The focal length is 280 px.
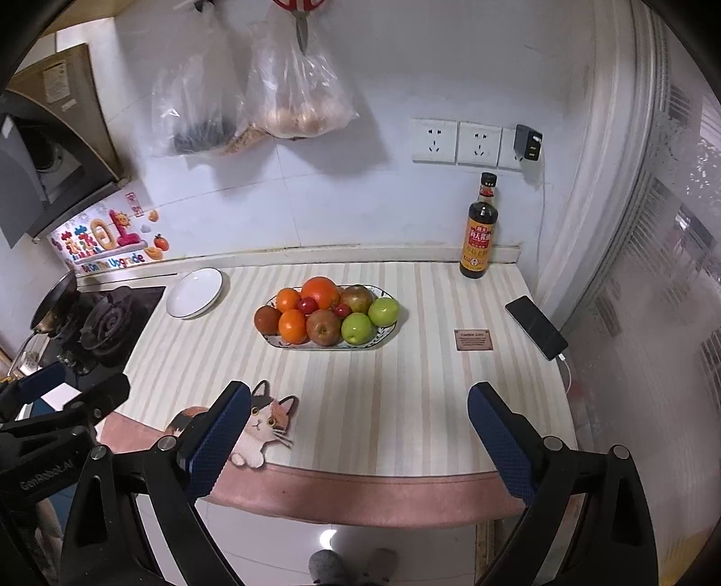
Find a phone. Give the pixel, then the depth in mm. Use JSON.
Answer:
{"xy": [536, 333], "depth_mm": 488}

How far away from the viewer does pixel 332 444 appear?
0.400 metres

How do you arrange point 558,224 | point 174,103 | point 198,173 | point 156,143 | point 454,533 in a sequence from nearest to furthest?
point 174,103 → point 156,143 → point 558,224 → point 198,173 → point 454,533

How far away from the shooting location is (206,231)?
635mm

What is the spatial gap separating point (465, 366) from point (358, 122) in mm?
486

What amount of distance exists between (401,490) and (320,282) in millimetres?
392

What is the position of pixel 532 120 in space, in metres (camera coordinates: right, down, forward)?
(0.334, -0.360, 0.371)

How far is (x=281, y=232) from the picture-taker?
64.0 cm

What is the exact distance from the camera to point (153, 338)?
1.868ft

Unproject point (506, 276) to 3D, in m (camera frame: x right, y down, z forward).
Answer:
(0.355, -0.072, 0.609)

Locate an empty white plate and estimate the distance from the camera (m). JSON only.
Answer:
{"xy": [194, 293], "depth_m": 0.652}

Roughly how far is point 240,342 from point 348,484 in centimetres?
35.5

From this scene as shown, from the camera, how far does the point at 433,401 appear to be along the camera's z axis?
1.423 ft

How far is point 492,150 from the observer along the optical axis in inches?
17.31

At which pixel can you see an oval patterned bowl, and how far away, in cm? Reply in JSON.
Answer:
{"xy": [385, 332], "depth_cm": 51.0}

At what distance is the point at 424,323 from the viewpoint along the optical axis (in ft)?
1.778

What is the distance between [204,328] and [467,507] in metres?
0.634

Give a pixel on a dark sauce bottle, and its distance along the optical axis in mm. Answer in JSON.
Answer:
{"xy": [480, 230], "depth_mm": 515}

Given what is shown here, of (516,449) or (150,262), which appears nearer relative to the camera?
(516,449)

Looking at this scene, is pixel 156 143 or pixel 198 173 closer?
pixel 156 143

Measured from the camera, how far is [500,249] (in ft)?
2.029
